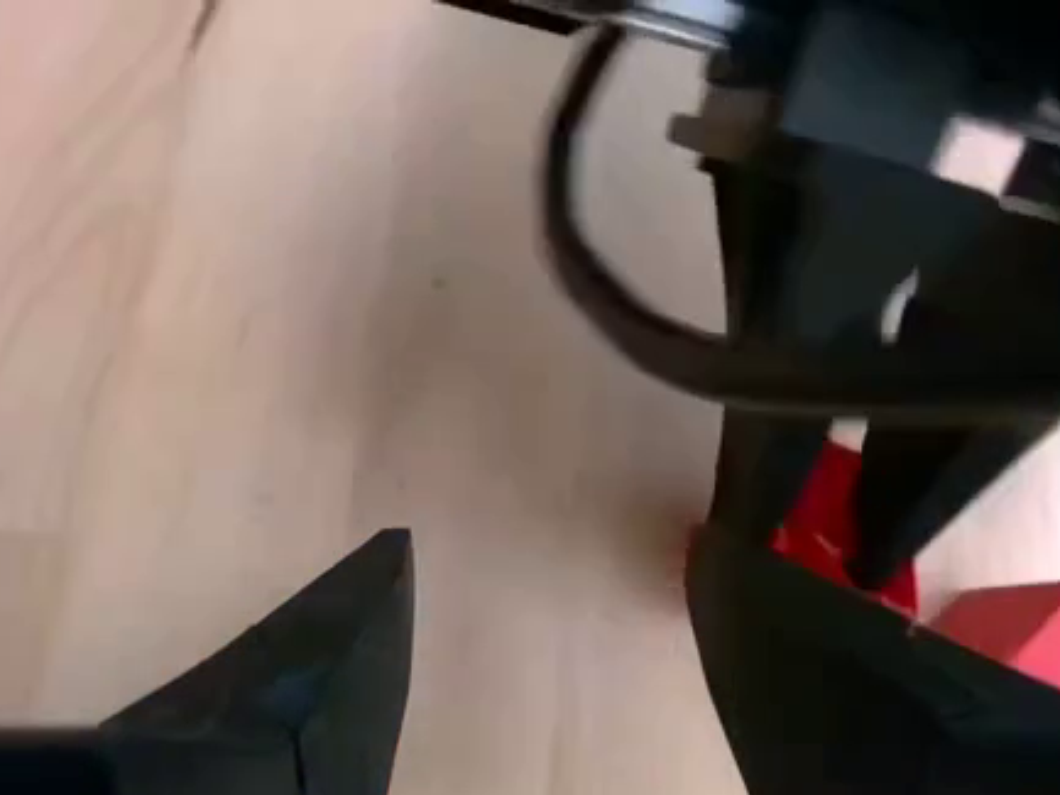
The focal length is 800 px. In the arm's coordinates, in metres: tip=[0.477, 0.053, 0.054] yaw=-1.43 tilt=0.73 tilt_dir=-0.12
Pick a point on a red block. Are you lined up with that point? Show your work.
Red block: pixel (1039, 624)
Spot straight below the gripper: (459, 620)
Offset right in the picture ≈ 0.114 m
Offset up in the picture ≈ 0.000 m
Picture right, in the arm's axes = (cos(yaw), sin(yaw)) = (cos(-1.43), sin(-1.43)) = (0.140, -0.990)
Picture up, in the arm's axes = (-sin(yaw), cos(yaw)) = (0.990, 0.140)
Move = offset right * picture right + offset up * picture up = 0.114 * (0.140, -0.990) + 0.000 * (0.990, 0.140) = (0.016, -0.113) m
Target = tip + move = (0.477, 0.053) + (0.016, -0.113) = (0.493, -0.060) m
Length of the move = sqrt(0.016^2 + (-0.113)^2) = 0.114 m
Lined up (within 0.02 m)? 0.114 >= 0.02, so no
